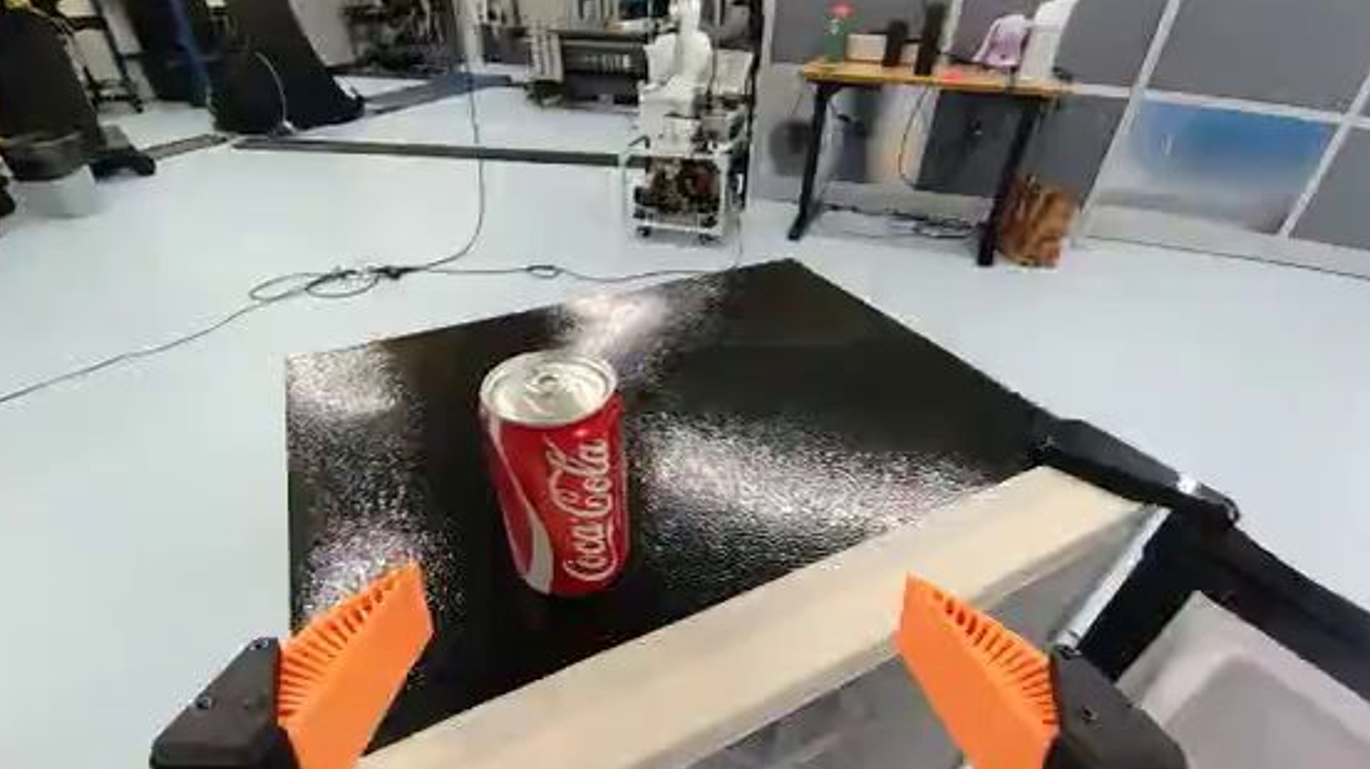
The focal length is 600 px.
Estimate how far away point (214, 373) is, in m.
1.935
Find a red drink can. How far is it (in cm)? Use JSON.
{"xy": [559, 480], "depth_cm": 23.5}
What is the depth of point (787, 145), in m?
3.260
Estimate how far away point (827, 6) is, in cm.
284.9
